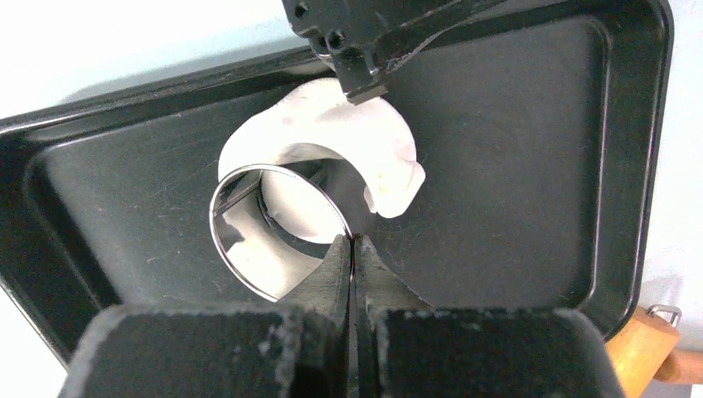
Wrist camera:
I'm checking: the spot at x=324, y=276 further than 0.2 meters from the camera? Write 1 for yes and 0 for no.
0
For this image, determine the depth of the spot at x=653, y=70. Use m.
I'd estimate 0.189 meters.
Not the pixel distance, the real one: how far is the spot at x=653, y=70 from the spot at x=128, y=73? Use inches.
10.4 inches or so.
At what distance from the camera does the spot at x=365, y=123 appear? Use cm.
16.6 centimeters or so.
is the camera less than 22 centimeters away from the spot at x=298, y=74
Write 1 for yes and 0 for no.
1
